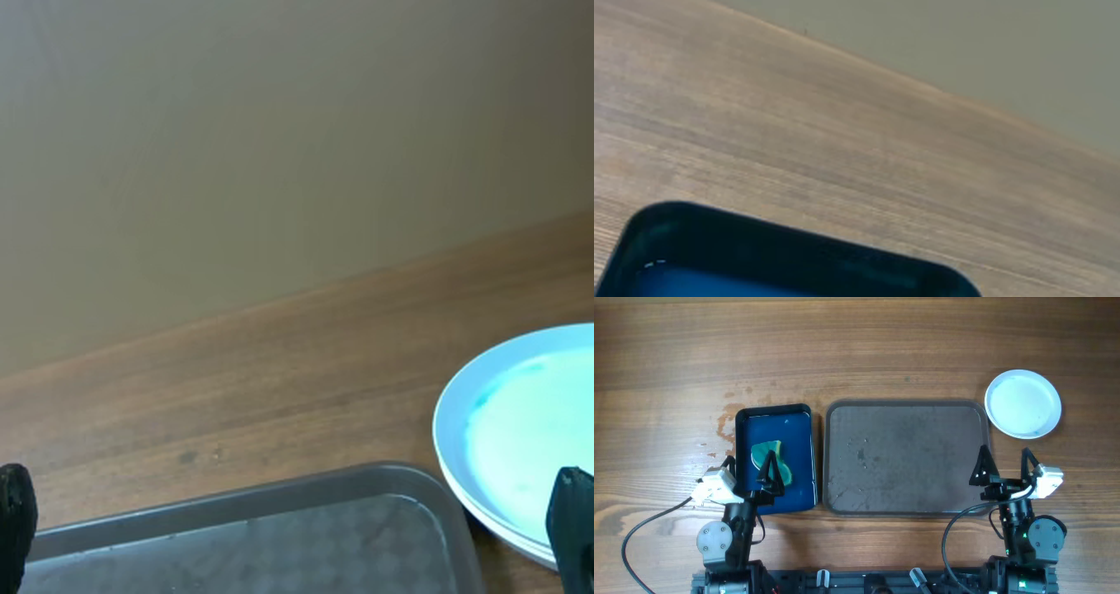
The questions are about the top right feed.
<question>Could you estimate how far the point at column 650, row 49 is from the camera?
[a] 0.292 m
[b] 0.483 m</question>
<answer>b</answer>
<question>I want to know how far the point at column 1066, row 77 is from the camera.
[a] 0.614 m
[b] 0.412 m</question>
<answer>a</answer>
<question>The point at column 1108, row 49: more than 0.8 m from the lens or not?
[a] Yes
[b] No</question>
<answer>b</answer>
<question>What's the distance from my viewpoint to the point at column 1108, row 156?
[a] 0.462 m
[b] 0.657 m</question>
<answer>b</answer>
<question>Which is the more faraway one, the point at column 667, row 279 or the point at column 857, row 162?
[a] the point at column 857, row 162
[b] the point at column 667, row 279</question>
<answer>a</answer>
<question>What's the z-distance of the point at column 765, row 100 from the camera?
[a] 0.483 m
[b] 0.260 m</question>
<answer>a</answer>
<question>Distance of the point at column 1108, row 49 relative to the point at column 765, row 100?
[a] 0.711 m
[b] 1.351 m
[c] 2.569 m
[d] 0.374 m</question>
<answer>d</answer>
